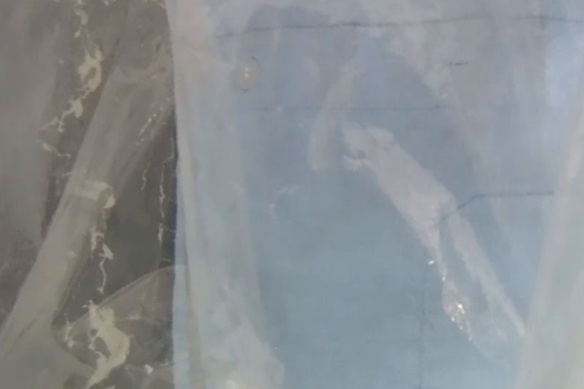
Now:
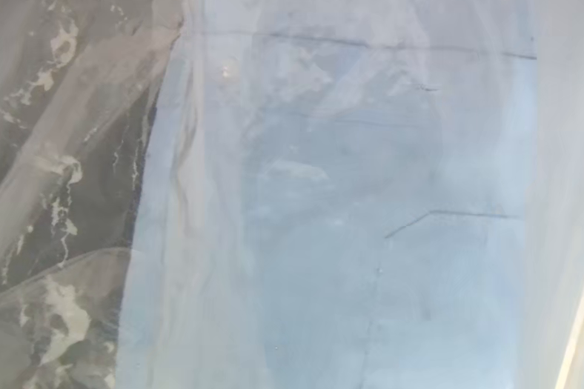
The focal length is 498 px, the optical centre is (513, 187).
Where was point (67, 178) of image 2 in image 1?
[102, 204]
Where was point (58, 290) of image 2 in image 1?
[99, 314]
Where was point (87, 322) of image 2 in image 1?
[126, 344]
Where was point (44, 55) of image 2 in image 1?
[75, 83]
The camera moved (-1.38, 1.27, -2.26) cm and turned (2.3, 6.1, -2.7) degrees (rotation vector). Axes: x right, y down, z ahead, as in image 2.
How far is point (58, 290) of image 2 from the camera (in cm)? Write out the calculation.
Match in image 1: (99, 314)
Lens distortion: small, but non-square pixels can throw off triangulation
Depth ≈ 26.4 cm
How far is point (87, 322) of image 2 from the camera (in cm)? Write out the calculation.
Match in image 1: (126, 344)
Lens distortion: small, but non-square pixels can throw off triangulation
Depth ≈ 26.2 cm
